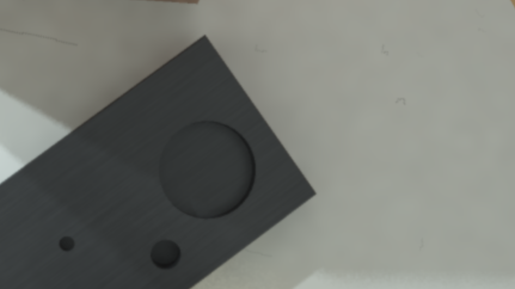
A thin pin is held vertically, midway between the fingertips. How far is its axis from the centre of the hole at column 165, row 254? Approximately 31 mm.
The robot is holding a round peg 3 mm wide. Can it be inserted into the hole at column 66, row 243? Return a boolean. True
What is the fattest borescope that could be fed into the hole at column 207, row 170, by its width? Approximately 29 mm.
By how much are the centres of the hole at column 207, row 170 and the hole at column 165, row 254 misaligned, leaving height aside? Approximately 28 mm.
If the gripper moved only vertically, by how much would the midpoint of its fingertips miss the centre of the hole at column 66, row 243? Approximately 50 mm.
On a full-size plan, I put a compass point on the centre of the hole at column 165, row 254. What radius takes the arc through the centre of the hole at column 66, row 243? Approximately 29 mm.
